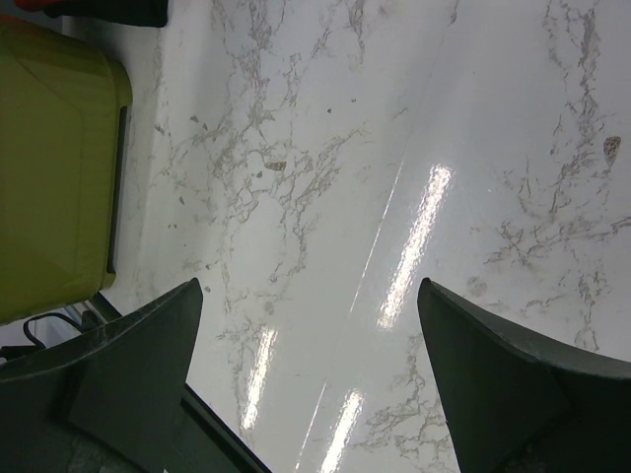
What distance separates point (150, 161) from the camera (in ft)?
1.528

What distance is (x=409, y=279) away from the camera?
0.280 m

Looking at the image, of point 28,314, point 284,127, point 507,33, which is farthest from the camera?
point 28,314

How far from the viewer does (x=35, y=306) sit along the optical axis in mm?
479

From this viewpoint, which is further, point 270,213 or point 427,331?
point 270,213

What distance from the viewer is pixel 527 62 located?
0.220m

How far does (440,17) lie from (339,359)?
0.265 meters

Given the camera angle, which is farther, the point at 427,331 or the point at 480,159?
the point at 480,159

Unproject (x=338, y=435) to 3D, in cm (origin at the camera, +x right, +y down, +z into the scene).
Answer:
(2.2, 17.4, 33.7)

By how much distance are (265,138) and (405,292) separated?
18.3cm

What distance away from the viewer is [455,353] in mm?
113

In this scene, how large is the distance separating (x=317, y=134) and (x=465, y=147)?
119 millimetres

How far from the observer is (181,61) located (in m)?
0.409

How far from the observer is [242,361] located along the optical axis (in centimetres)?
40.5

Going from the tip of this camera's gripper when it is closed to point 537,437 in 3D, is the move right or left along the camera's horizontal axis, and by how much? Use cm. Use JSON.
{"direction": "right", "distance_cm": 4.4}

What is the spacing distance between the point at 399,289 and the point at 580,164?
5.40 inches

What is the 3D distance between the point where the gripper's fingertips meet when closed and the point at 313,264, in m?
0.183

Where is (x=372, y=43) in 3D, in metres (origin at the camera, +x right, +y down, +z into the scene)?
(0.042, -0.140, 0.276)

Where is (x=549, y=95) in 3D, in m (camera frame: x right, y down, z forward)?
(0.133, -0.080, 0.216)

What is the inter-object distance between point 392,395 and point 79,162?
1.404 feet

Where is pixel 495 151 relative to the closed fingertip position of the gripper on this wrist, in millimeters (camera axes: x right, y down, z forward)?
(114, -74, 87)

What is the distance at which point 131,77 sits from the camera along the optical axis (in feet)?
1.543

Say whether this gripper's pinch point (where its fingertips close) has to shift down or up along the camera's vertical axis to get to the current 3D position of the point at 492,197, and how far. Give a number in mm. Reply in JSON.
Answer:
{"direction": "up", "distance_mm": 46}

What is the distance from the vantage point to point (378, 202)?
0.288m

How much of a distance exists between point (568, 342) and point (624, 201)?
8.5cm

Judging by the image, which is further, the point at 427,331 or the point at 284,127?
the point at 284,127

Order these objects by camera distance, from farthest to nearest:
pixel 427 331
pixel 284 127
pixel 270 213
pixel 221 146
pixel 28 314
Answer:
pixel 28 314
pixel 221 146
pixel 270 213
pixel 284 127
pixel 427 331
